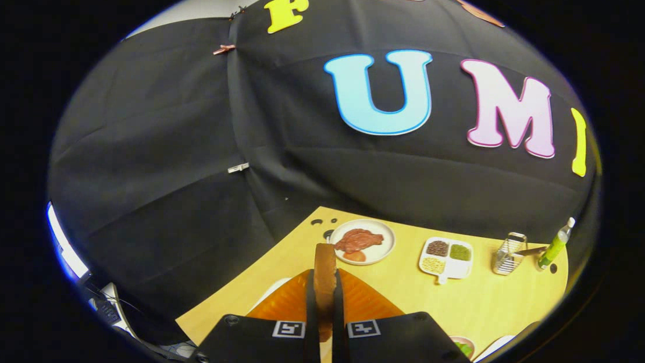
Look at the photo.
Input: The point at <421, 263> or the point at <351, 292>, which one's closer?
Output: the point at <351, 292>
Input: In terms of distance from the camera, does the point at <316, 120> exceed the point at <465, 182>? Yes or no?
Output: yes
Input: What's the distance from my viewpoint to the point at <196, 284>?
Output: about 598 mm
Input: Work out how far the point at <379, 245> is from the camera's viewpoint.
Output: about 522 mm
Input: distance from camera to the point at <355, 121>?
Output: about 583 mm
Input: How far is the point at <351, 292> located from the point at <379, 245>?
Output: about 469 mm
